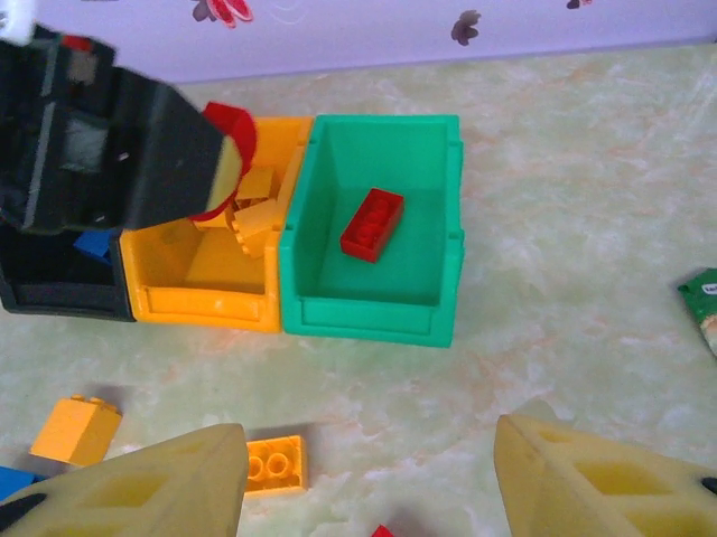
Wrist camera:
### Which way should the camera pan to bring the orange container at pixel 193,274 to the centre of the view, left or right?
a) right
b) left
b

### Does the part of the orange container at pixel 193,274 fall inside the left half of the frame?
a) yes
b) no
a

